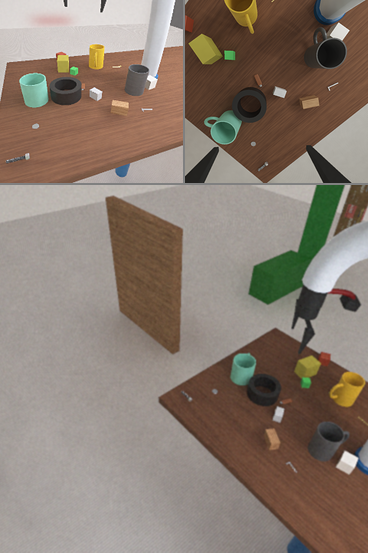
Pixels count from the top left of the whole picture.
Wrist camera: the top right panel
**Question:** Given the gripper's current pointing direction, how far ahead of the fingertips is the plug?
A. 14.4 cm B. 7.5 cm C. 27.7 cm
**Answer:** C.

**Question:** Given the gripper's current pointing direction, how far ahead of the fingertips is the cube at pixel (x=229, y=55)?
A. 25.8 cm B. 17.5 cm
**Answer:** A.

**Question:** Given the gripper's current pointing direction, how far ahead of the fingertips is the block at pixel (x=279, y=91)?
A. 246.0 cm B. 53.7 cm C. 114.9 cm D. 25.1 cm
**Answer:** D.

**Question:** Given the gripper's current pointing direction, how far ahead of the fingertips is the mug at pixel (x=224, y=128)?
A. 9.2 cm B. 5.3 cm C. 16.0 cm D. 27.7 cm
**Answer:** D.

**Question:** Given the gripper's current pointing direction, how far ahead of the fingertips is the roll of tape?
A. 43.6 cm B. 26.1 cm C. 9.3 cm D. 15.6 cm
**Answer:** B.

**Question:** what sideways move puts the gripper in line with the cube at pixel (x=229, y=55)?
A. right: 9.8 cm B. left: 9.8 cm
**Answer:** B.

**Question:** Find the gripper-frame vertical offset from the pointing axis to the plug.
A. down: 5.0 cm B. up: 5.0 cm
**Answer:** B.

